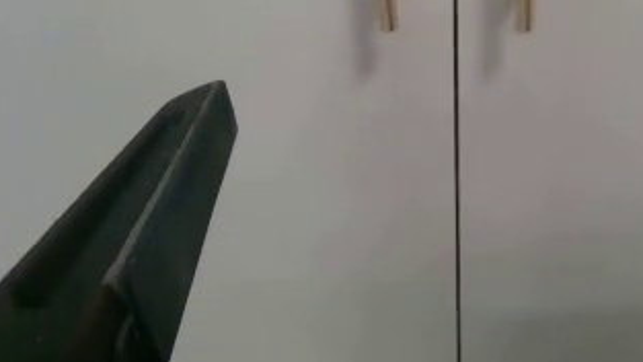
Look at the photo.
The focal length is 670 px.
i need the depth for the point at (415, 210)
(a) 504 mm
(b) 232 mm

(a)

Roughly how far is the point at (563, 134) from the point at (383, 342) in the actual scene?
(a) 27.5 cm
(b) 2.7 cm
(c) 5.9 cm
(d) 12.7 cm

(a)

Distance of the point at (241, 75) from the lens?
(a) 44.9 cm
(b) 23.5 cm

(a)

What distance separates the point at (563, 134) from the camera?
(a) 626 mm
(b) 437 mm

(b)

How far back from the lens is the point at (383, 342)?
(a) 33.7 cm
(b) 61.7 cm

(b)

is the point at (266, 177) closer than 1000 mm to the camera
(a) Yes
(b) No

(a)

